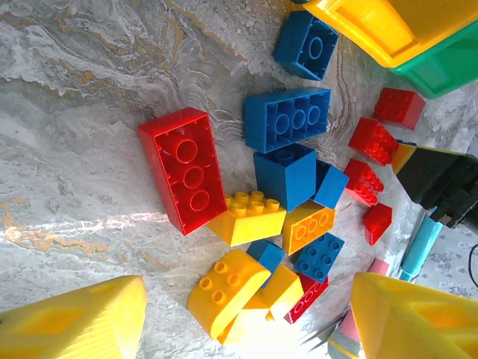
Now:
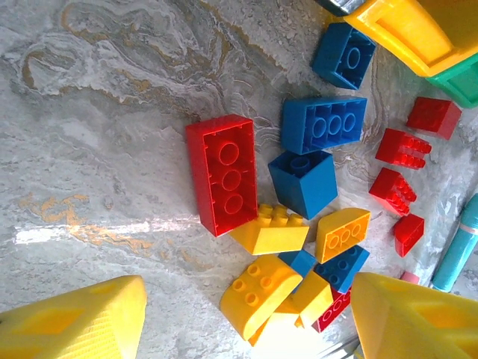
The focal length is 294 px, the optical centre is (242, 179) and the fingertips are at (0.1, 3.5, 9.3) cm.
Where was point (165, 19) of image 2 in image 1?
[107, 3]
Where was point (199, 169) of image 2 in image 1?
[157, 166]
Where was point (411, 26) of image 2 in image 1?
[372, 15]
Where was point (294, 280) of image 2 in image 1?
[262, 276]
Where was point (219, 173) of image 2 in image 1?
[179, 172]
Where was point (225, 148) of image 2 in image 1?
[182, 146]
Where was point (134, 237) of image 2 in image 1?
[86, 240]
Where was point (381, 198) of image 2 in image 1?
[349, 189]
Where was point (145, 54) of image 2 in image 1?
[85, 42]
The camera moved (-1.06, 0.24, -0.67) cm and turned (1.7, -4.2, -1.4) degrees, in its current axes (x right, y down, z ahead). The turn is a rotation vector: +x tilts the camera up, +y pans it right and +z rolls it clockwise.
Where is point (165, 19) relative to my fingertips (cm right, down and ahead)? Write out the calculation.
Same point in image 1: (107, 3)
Lens distortion: small
With the camera's turn undone = (107, 3) rotated by (-1.7, 4.2, 1.4) degrees = (138, 17)
Shift in x = 138 − 165 = -27 px
Pixels from centre = 138 − 242 = -104 px
Depth = (focal length × move right − pixels from centre × move ahead) ÷ shift = (294 × (-1.06) − (-104) × (-0.67)) ÷ (-27) = (-311.64 − 69.68) ÷ (-27) = -381.32 ÷ (-27) = 14.1 cm
Right of the camera = (x − centre x) × depth ÷ focal length = (165 − 242) × 14.1 ÷ 294 = -3.7 cm
Down from the camera = (y − centre y) × depth ÷ focal length = (19 − 179) × 14.1 ÷ 294 = -7.7 cm
Offset = (right, down, depth) − fingertips = (-3.7, -7.7, 14.1) − (0.1, 3.5, 9.3) = (-3.8, -11.2, 4.8) cm
Between the fingers? no
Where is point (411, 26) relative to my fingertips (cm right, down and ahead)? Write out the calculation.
Same point in image 1: (372, 15)
Lens distortion: small
With the camera's turn undone = (372, 15) rotated by (-1.7, 4.2, 1.4) degrees = (400, 24)
Shift in x = 400 − 411 = -11 px
Pixels from centre = 400 − 242 = 158 px
Depth = (focal length × move right − pixels from centre × move ahead) ÷ shift = (294 × (-1.06) − 158 × (-0.67)) ÷ (-11) = (-311.64 − (-105.86)) ÷ (-11) = -205.78 ÷ (-11) = 18.7 cm
Right of the camera ≈ 10.9 cm
Down from the camera ≈ -9.9 cm
Offset = (right, down, depth) − fingertips = (10.9, -9.9, 18.7) − (0.1, 3.5, 9.3) = (10.8, -13.4, 9.4) cm
Between the fingers? no
